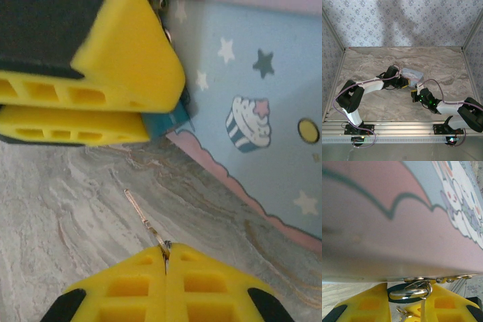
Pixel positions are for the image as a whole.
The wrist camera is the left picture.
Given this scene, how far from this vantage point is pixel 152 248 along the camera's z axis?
0.294 feet

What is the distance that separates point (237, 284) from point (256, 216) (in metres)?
0.094

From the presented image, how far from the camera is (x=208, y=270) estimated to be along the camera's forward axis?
2.87 inches

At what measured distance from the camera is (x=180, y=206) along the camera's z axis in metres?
0.171

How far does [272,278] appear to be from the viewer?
0.133 m

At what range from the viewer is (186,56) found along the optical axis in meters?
0.091

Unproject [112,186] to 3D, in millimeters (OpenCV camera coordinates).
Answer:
(-37, 19, 198)

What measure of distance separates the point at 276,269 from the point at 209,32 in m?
0.119

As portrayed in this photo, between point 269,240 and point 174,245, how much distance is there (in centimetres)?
7.6

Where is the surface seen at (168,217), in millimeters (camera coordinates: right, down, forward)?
(5, 37, 170)

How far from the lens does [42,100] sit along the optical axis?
0.076 meters

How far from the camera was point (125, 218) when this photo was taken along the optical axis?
180mm

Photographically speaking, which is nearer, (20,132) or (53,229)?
(20,132)

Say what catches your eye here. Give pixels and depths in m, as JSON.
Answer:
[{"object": "teal padlock", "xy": [165, 122], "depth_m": 0.098}, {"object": "thin key", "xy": [143, 219], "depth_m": 0.172}]

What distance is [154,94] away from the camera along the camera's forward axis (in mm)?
84

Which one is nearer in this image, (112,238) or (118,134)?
(118,134)

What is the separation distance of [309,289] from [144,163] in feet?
0.419

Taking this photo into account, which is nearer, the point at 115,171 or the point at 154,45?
the point at 154,45
